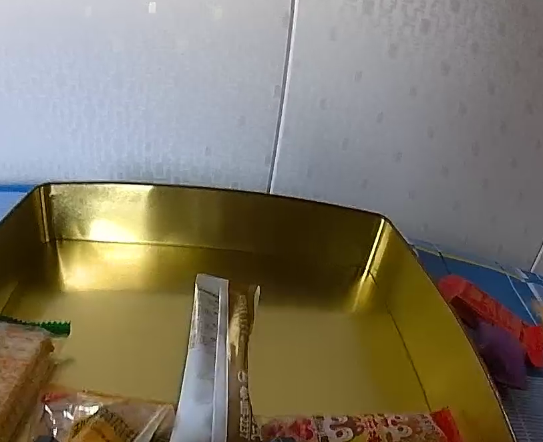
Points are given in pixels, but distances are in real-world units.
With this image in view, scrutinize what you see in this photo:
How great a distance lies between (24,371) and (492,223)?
0.525 meters

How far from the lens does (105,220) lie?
30.3cm

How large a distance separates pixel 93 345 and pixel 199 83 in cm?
28.4

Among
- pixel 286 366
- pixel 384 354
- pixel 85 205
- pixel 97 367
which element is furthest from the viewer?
pixel 85 205

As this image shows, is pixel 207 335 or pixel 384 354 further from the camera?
pixel 384 354

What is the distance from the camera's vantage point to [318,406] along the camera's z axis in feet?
0.673

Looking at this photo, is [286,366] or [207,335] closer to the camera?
[207,335]

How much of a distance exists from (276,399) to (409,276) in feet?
0.440

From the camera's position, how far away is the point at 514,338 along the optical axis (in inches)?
10.39

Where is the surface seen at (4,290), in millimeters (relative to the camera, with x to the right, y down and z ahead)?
(-172, 38, 222)

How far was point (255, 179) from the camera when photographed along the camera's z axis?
1.470 feet

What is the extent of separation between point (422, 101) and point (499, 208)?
172mm

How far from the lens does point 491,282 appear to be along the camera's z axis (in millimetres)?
393

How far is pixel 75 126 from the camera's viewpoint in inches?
15.82

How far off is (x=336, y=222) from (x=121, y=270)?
6.73 inches

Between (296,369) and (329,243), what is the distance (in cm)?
13.2

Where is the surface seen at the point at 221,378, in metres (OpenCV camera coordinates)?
(-0.021, 0.068, 0.168)

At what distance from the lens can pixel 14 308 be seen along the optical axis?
22.1 centimetres

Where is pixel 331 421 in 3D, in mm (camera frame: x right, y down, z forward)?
(30, 85, 165)

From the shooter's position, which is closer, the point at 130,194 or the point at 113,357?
the point at 113,357

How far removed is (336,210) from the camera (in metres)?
0.325

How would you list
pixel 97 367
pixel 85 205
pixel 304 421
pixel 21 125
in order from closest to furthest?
1. pixel 304 421
2. pixel 97 367
3. pixel 85 205
4. pixel 21 125

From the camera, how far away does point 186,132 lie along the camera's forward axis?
418 millimetres
